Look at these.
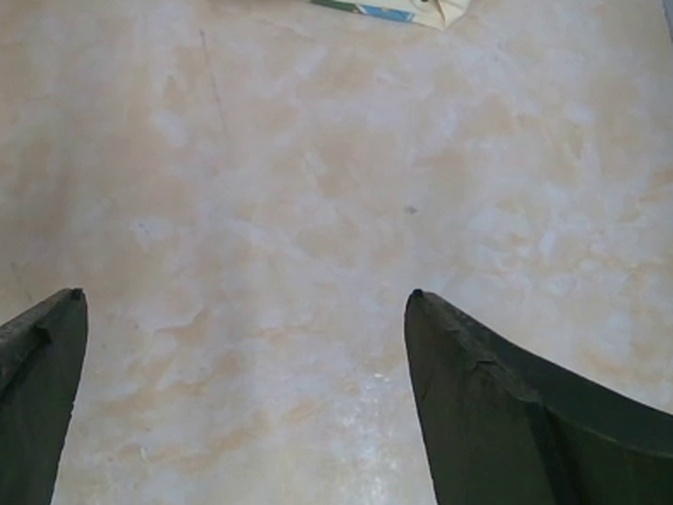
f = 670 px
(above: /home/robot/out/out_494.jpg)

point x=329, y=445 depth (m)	0.33
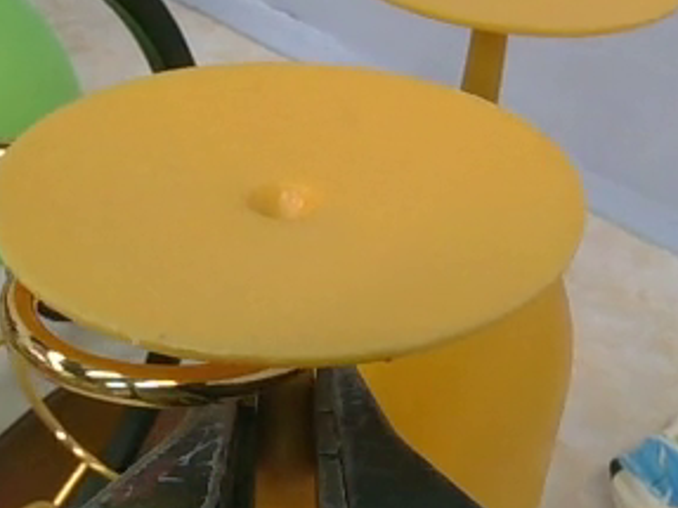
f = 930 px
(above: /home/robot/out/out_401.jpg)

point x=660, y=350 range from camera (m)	0.46
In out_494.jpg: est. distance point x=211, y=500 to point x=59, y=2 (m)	0.28
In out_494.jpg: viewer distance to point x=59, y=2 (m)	0.36
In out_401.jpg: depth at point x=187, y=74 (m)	0.15
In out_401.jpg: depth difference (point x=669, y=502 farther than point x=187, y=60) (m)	0.10
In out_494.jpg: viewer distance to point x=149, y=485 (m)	0.31
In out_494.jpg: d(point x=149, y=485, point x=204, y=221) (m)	0.13
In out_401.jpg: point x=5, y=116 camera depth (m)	0.32
